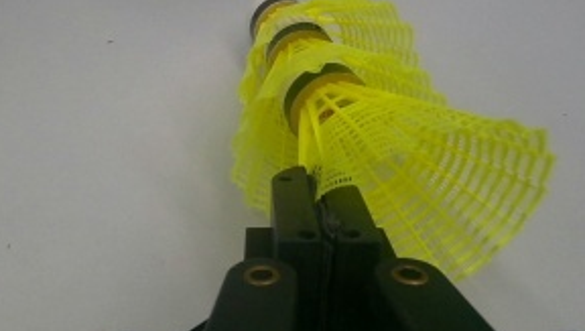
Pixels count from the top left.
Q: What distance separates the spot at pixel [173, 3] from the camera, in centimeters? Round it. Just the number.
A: 22
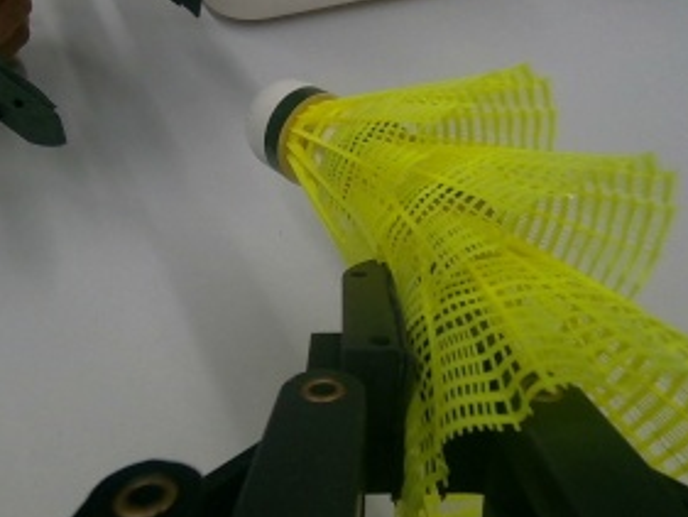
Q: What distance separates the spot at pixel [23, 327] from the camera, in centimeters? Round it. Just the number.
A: 19
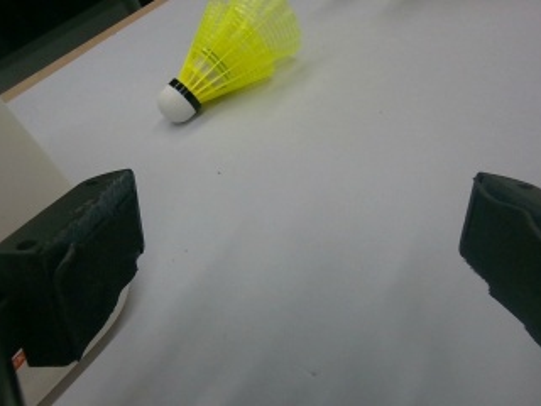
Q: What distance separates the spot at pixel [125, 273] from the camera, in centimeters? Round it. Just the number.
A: 9
